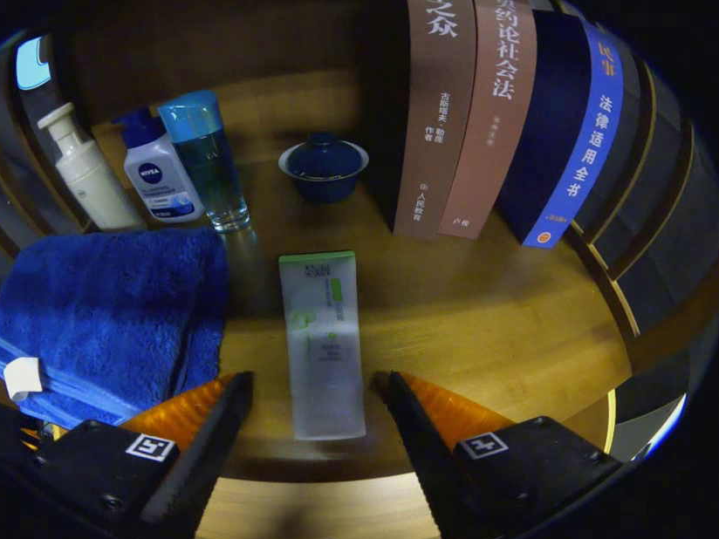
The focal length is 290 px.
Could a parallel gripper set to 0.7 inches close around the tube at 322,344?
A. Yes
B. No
B
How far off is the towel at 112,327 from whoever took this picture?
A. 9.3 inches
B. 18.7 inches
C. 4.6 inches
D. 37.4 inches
C
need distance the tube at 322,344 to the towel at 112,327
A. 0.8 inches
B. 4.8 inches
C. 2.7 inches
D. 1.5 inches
B
